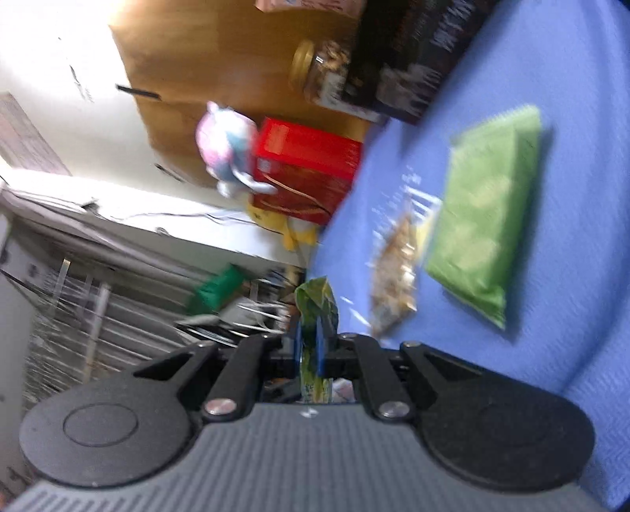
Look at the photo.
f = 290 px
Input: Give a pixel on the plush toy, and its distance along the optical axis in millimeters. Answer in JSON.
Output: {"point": [228, 146], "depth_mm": 503}
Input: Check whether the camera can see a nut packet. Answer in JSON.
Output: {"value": true}
